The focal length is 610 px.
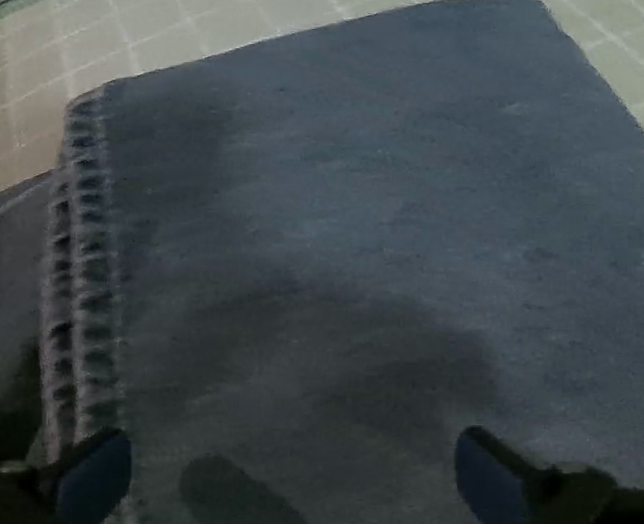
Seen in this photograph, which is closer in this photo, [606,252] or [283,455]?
[283,455]

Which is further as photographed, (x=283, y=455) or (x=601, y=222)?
(x=601, y=222)

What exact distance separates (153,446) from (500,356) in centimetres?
10.9

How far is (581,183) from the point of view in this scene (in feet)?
0.715

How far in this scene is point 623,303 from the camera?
0.623ft

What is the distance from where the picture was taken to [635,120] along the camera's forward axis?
0.777ft

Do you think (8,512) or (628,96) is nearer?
(8,512)

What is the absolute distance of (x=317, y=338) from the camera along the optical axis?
19.1 centimetres

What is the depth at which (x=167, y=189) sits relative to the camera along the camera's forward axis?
22.1 cm

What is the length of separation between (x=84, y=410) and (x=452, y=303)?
12.0cm

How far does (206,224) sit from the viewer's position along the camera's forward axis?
0.213 m

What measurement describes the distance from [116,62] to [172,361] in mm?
207

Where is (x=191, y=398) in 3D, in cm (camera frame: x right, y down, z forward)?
(-4.0, 4.1, 18.1)

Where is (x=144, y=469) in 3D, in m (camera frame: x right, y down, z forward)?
(-0.052, 0.061, 0.170)

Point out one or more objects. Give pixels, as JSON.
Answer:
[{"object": "folded leg panel", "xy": [410, 208]}]

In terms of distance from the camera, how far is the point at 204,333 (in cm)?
19.2

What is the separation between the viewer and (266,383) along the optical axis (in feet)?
0.604

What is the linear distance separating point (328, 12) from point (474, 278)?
19.0 cm
